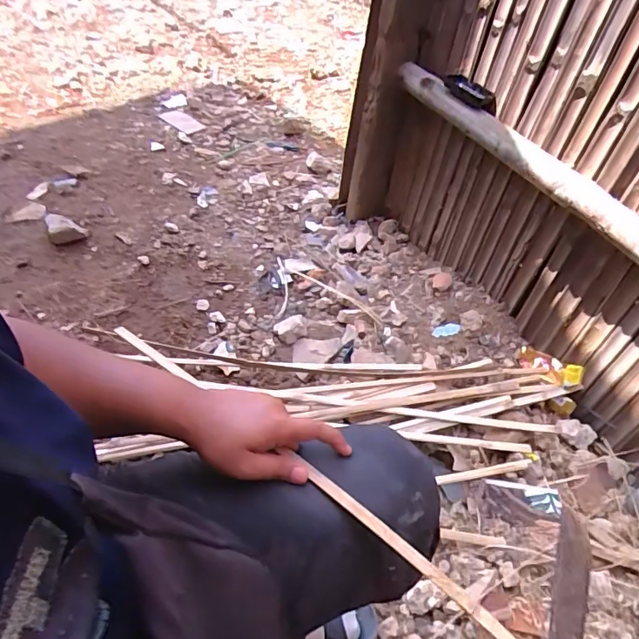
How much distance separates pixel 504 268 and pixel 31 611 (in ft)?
3.345

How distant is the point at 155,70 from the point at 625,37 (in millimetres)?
1874

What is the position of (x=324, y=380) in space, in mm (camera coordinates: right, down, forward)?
(10, 126, 1019)

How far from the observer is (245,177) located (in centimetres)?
153.4

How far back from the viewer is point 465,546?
2.724ft

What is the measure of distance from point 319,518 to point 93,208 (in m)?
1.228

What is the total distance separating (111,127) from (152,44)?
76.0cm

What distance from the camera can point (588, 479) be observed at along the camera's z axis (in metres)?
0.873

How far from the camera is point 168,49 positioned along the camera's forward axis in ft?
7.215

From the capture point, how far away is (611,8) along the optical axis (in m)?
0.751

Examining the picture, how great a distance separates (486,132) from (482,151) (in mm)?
61

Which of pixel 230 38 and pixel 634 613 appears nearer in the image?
pixel 634 613

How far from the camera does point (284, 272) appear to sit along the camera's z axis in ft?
4.086

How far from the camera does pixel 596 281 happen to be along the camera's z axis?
0.892 metres

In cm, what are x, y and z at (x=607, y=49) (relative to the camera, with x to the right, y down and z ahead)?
(45.1, -42.3, 76.5)

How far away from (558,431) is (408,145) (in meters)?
0.740

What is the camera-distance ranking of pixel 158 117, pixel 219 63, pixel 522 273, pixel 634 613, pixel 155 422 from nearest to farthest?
1. pixel 155 422
2. pixel 634 613
3. pixel 522 273
4. pixel 158 117
5. pixel 219 63

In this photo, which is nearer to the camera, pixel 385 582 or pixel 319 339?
pixel 385 582

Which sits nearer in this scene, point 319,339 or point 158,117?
point 319,339

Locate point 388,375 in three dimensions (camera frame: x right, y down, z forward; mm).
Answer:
(141, 114, 996)

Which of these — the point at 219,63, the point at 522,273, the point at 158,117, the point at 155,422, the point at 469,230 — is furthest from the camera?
the point at 219,63

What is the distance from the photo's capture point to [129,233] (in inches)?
51.62

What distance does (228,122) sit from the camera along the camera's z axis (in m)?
1.796
